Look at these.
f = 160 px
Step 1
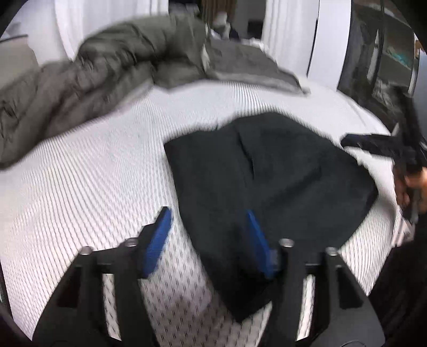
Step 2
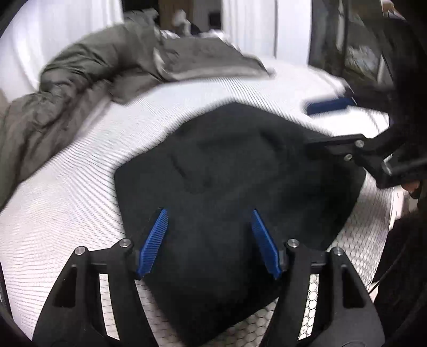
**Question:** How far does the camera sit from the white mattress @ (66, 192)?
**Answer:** 233 mm, roughly.

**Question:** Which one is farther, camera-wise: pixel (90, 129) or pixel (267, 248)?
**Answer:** Pixel (90, 129), it's more distant.

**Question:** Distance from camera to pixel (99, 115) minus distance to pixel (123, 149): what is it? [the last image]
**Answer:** Roughly 116 mm farther from the camera.

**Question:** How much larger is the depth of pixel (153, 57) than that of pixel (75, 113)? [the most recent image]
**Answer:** Just about 114 mm.

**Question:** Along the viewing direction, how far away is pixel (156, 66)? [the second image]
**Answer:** That's 489 mm.

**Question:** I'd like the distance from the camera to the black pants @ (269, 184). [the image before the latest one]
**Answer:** 191 mm or so.

